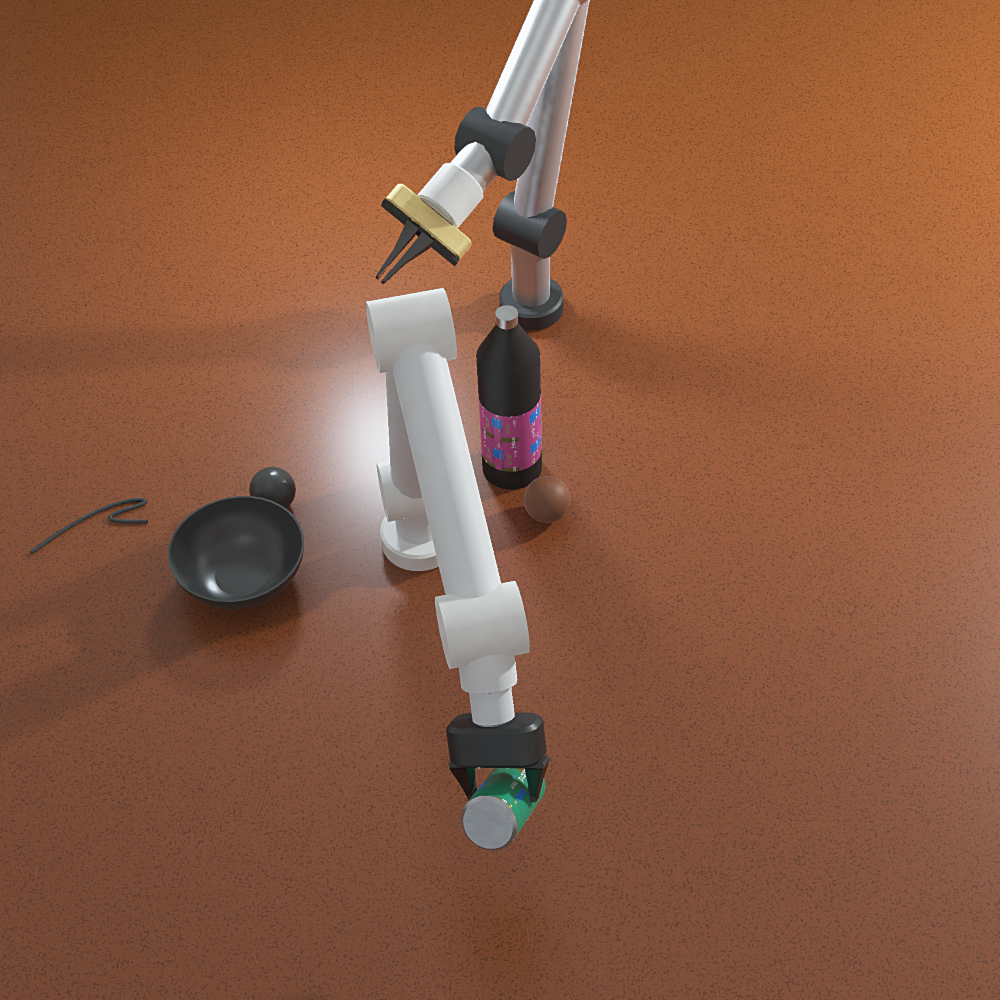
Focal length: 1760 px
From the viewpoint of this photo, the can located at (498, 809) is 6 feet away.
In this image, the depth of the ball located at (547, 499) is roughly 8 feet.
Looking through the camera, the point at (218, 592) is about 8 feet away.
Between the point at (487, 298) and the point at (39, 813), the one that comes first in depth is the point at (39, 813).
